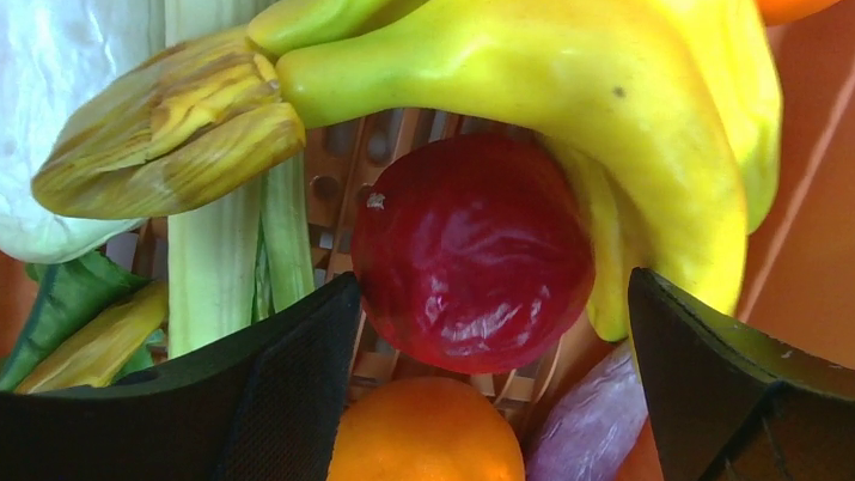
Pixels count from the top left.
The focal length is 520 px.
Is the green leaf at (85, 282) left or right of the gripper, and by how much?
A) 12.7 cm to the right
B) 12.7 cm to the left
B
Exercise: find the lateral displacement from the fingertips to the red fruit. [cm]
0.6 cm to the left
